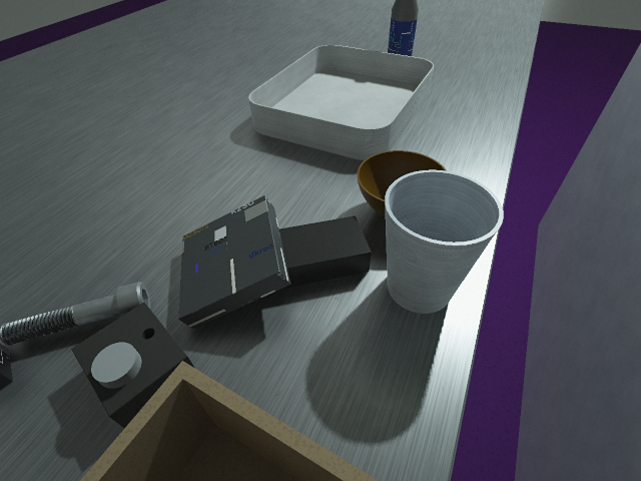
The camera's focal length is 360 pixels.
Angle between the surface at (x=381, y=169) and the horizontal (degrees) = 63°
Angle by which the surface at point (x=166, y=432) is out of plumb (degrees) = 0°
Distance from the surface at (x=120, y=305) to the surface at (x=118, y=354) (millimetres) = 63 millimetres
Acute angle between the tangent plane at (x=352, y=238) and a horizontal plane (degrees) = 0°
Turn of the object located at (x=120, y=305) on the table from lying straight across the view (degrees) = 19°
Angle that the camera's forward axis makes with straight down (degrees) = 44°
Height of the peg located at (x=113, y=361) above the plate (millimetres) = 11 millimetres
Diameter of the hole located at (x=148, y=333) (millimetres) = 10 millimetres
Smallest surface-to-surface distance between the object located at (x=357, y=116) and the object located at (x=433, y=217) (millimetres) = 184 millimetres
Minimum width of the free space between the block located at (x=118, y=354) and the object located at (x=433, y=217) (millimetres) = 182 millimetres
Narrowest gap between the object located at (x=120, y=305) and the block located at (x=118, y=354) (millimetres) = 5 millimetres
